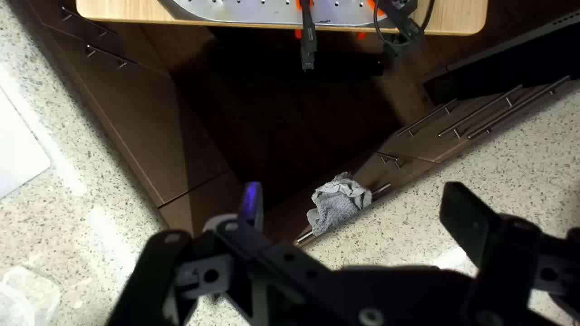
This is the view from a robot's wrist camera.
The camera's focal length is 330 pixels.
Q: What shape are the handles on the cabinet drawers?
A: Long, thin, straight bars
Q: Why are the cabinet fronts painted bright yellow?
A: The cabinet fronts aren't bright yellow; they are dark brown.
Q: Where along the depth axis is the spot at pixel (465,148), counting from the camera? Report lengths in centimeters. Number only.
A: 53.6
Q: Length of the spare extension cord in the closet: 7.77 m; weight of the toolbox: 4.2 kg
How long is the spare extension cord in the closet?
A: 7.77 m
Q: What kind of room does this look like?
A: It looks like a kitchen with speckled pale countertops above dark cabinets.
